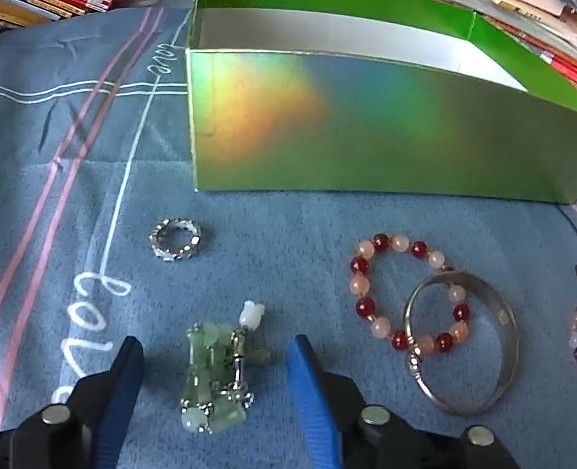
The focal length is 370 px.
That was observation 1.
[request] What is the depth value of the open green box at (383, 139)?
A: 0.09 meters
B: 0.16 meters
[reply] B
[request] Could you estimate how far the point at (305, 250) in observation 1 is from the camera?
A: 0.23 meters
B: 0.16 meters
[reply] B
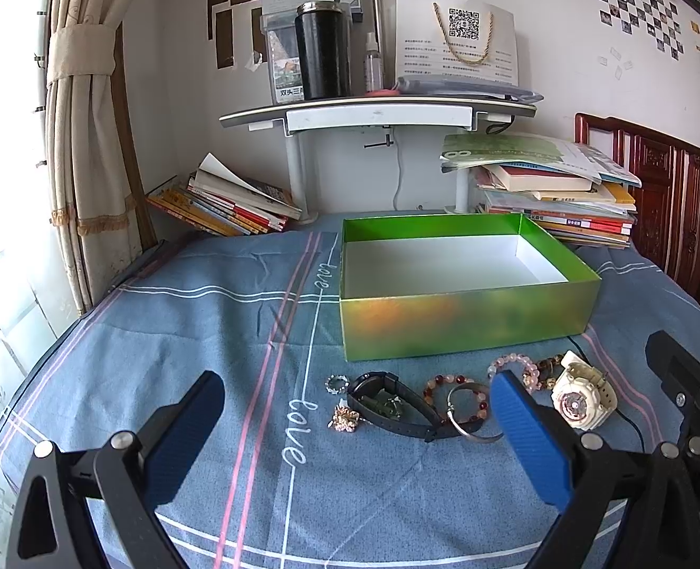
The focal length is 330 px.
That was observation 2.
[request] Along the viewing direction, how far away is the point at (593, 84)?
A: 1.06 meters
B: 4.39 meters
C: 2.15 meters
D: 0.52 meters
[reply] D
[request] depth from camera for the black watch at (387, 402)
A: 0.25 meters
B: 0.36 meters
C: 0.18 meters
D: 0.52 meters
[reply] A
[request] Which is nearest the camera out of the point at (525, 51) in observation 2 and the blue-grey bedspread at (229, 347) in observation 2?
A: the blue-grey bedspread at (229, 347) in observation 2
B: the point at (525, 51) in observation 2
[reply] A
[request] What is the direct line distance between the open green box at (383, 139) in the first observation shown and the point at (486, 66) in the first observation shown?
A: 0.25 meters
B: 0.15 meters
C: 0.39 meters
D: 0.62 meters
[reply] A
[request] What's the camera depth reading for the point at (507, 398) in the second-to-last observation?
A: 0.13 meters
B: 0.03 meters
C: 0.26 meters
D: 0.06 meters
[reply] A
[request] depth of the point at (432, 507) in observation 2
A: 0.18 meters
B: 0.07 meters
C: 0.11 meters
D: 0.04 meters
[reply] A
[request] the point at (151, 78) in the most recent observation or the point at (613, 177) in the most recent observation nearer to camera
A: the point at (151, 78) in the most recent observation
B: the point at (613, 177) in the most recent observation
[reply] B
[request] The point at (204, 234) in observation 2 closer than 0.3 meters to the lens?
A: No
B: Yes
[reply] A
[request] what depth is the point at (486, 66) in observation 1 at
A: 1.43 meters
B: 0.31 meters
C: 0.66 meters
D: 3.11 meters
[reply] B
